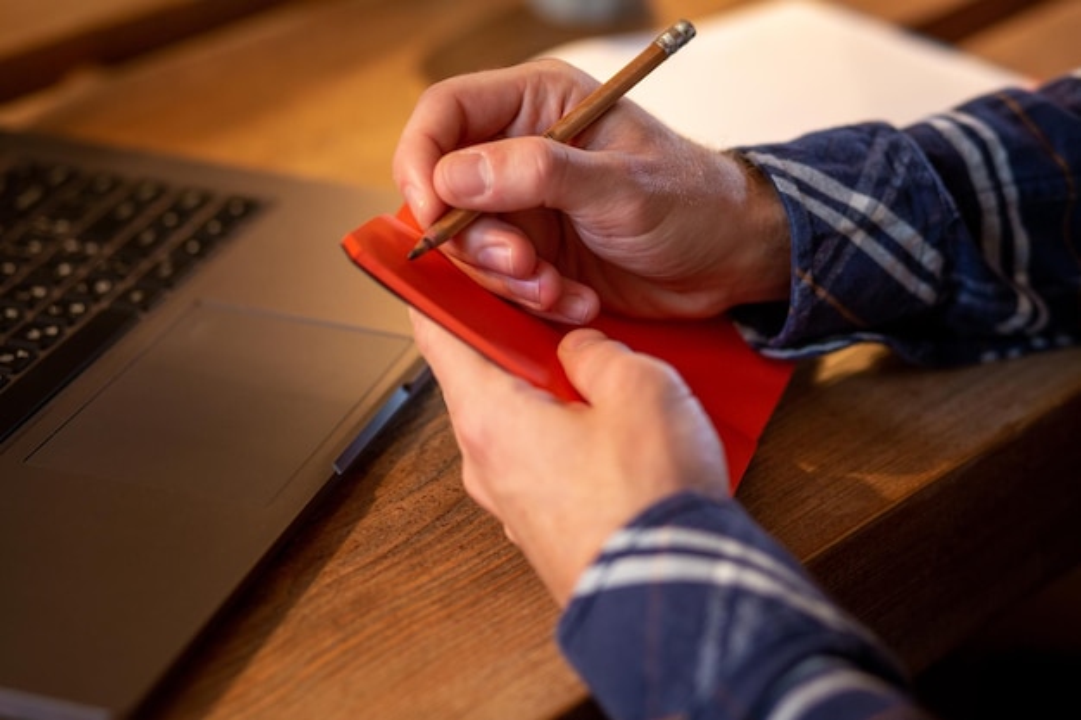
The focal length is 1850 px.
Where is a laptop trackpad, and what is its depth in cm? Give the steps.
Location: (223, 406)
Edge pixels: (30, 461), (406, 347)
Size in pixels = √((406 - 30)² + (461 - 347)²) = 393 px
True size ≈ 15.5 cm
Depth = focal length × true size / size in pixels = 1850 × 15.5 / 393 = 73.0 cm
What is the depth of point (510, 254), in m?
0.680
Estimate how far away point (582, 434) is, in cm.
63.5
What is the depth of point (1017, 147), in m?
0.793
